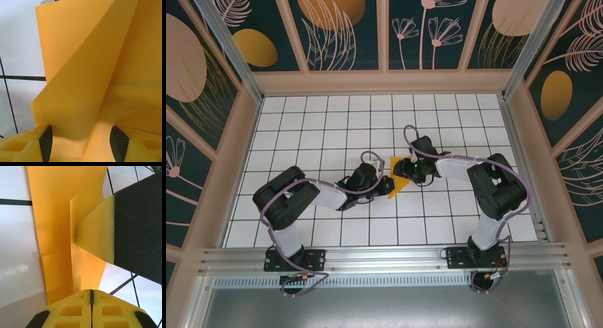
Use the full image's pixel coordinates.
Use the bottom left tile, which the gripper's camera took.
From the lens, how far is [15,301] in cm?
8.6

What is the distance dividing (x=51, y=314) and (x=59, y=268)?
0.050m

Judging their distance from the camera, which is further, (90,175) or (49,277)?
(90,175)

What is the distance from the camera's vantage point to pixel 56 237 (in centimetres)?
11.2

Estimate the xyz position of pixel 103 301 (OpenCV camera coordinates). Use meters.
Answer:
(0.012, 0.030, 0.073)

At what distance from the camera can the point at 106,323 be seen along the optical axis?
0.185ft

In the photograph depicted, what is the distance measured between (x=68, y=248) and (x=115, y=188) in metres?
0.123

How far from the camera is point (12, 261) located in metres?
0.089

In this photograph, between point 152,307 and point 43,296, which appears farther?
point 152,307

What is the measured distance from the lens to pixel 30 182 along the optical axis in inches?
4.13

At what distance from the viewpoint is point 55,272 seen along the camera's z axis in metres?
0.107

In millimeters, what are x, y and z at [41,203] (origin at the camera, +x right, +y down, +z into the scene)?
(-31, -34, 108)

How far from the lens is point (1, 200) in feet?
0.297

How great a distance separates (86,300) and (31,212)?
74 mm

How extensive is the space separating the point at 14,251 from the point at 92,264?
72 mm

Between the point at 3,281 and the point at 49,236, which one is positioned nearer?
the point at 3,281

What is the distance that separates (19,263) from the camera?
92 mm

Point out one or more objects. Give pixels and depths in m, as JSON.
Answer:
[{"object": "paper", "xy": [53, 216], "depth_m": 0.114}]
